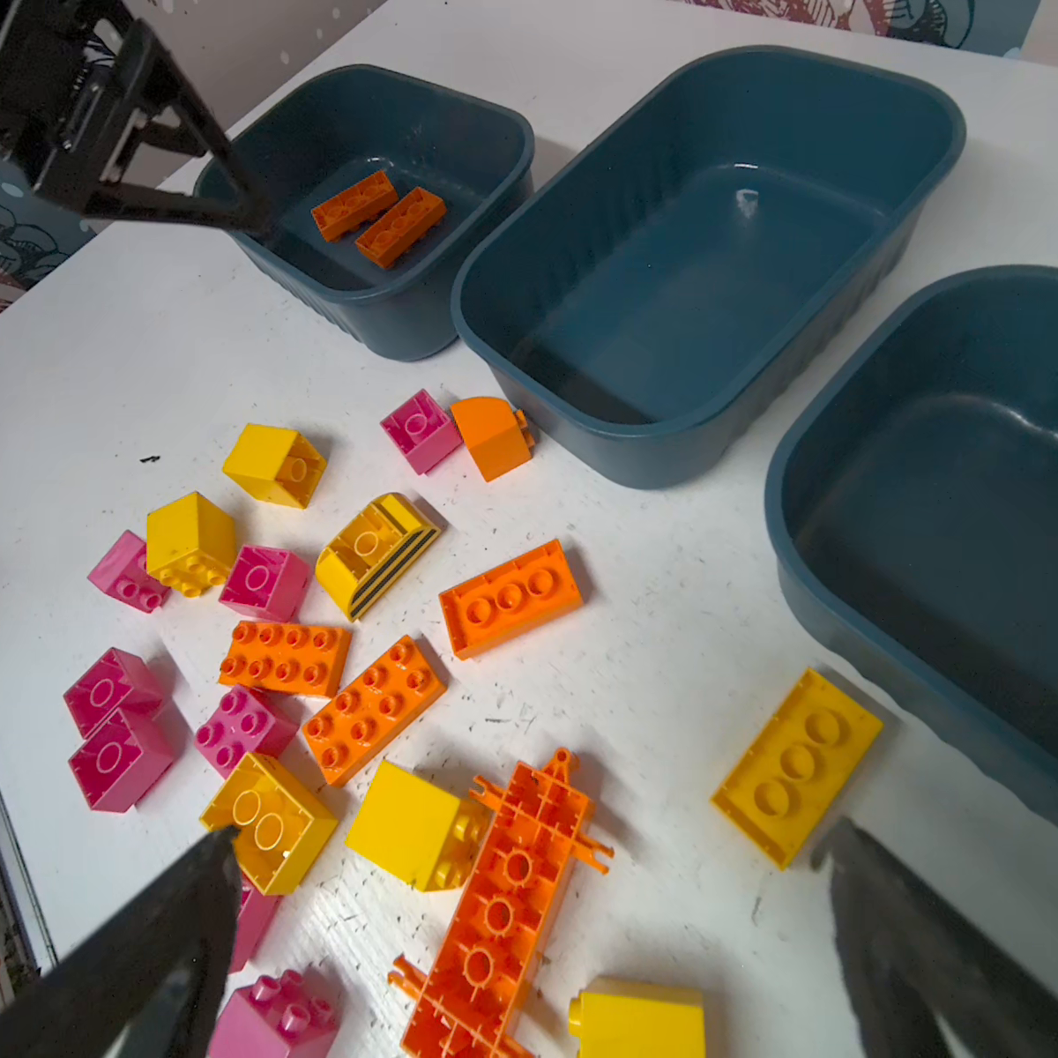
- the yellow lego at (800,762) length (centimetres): 6.2
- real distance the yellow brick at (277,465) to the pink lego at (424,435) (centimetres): 8.4
